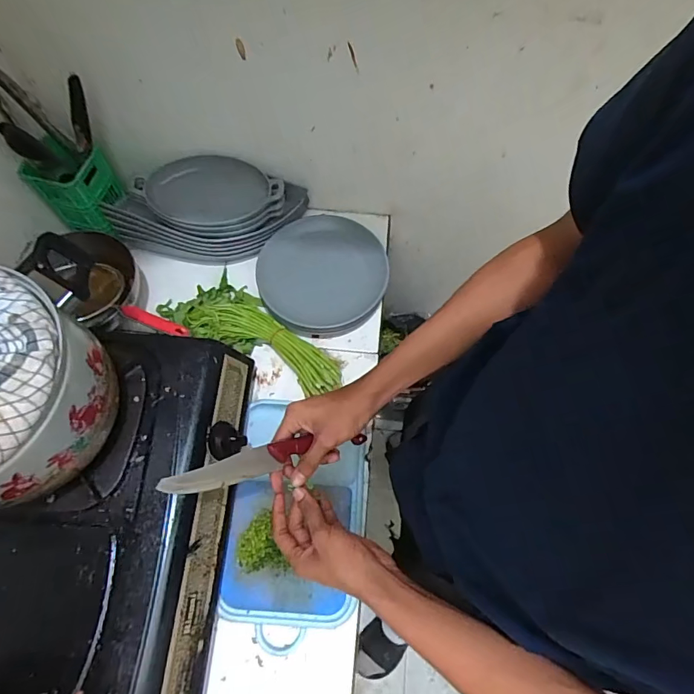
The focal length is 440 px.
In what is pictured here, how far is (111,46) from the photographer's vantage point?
0.608 m

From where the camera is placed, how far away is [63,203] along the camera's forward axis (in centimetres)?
72.6

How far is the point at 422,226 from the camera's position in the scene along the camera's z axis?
0.913m

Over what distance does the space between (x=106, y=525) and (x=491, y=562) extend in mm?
449

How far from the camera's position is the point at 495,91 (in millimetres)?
619

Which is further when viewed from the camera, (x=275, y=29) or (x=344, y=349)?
(x=344, y=349)

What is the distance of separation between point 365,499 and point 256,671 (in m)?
0.260

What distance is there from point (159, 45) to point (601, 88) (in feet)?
1.982

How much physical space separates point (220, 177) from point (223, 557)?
0.587 m

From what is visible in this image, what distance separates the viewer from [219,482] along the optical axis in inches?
17.79

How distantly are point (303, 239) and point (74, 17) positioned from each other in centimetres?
41.6

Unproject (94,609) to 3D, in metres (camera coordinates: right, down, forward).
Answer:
(-0.288, 0.299, 0.501)

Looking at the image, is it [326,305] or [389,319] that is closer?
[326,305]

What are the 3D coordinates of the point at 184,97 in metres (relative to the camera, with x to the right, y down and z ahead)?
(-0.269, -0.414, 0.727)

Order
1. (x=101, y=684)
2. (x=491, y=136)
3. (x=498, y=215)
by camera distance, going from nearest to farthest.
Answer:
(x=101, y=684) → (x=491, y=136) → (x=498, y=215)

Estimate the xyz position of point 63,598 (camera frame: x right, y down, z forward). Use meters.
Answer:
(-0.326, 0.290, 0.505)

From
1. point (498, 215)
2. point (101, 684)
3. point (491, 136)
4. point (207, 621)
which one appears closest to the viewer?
point (101, 684)

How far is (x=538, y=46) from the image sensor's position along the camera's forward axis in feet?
1.829

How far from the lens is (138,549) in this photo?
1.715ft

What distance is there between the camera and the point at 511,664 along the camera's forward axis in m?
0.351

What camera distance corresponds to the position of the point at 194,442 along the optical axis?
581mm

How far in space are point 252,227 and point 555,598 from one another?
0.668 metres
